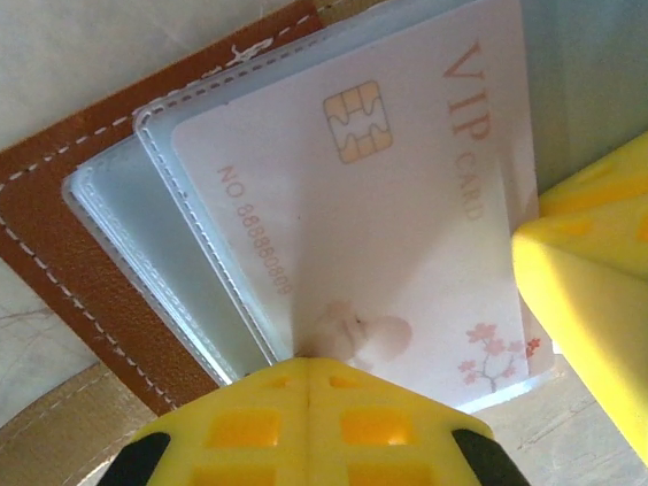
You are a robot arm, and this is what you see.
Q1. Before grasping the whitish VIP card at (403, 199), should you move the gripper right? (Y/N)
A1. Y.

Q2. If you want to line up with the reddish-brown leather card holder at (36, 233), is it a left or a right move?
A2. Left.

